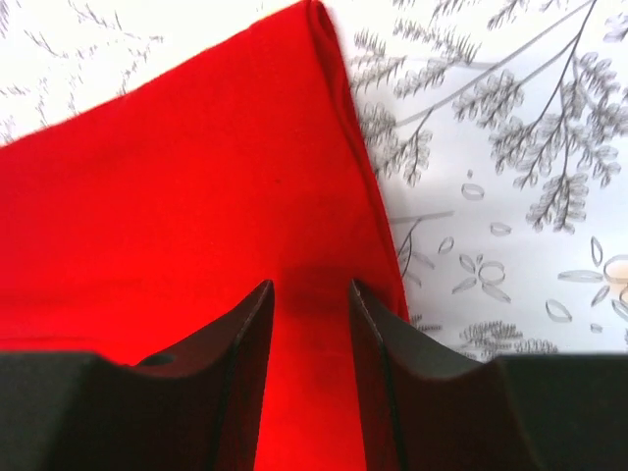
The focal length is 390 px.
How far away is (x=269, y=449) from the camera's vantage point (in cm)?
18.5

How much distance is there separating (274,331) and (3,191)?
6.57 inches

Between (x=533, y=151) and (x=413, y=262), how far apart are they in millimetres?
52

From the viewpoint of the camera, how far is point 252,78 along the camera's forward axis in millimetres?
138

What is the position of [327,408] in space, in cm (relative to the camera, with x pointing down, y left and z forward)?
(7.3, -0.6, 16.6)

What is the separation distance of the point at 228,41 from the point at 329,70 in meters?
0.04

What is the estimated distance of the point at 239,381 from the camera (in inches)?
3.23

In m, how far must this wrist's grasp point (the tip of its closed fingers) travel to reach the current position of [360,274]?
0.02

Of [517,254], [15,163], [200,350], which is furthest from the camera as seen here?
[15,163]

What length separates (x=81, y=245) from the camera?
0.632ft

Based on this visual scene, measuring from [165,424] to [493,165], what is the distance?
11.4cm

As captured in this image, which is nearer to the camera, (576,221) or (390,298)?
(576,221)

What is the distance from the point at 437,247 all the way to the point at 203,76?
4.24 inches

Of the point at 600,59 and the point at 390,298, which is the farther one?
the point at 390,298

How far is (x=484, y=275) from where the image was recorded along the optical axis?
0.434 feet

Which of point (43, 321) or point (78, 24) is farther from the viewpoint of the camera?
point (43, 321)

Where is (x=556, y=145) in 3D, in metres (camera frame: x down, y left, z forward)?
(-0.028, -0.071, 0.112)

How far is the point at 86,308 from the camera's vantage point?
0.663ft

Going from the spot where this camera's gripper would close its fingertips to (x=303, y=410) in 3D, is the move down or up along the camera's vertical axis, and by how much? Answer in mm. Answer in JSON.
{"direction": "down", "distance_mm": 57}

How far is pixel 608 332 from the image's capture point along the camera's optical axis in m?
0.12

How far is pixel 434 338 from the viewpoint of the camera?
0.482ft

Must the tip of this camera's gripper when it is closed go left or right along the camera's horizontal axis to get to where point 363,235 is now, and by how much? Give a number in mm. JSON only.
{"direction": "right", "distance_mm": 19}

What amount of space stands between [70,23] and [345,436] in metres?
0.21

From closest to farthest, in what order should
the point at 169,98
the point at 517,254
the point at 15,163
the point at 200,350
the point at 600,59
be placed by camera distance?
1. the point at 200,350
2. the point at 600,59
3. the point at 517,254
4. the point at 169,98
5. the point at 15,163

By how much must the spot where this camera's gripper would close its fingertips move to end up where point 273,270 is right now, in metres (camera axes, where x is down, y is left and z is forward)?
(-0.007, 0.015, 0.007)

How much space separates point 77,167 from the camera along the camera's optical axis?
0.18m

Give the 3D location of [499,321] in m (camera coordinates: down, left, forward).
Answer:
(0.029, -0.066, 0.135)
